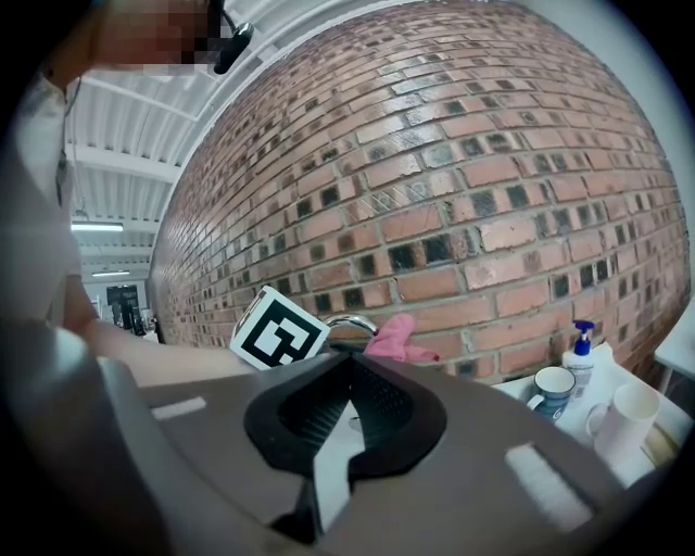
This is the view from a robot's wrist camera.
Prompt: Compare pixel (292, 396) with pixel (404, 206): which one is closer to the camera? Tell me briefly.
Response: Pixel (292, 396), by the look of it.

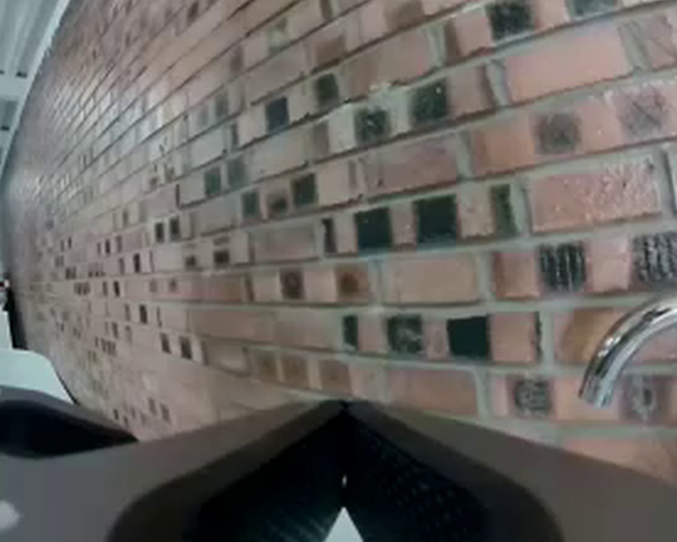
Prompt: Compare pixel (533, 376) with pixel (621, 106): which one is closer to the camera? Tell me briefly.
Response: Pixel (621, 106), by the look of it.

